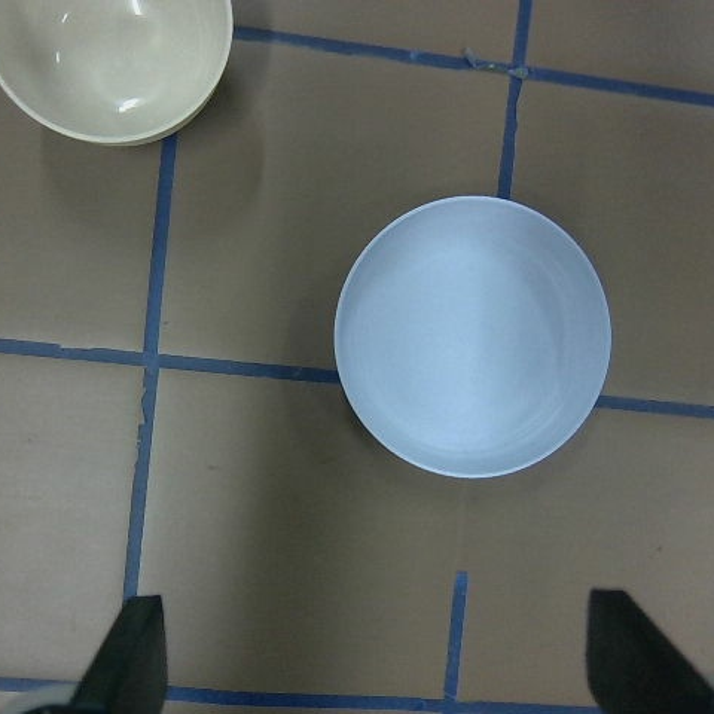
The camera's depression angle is 82°.
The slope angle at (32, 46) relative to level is 59°.
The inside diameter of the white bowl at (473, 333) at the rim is 19 centimetres.
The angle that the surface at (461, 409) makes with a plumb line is 89°.
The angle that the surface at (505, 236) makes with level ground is 32°.
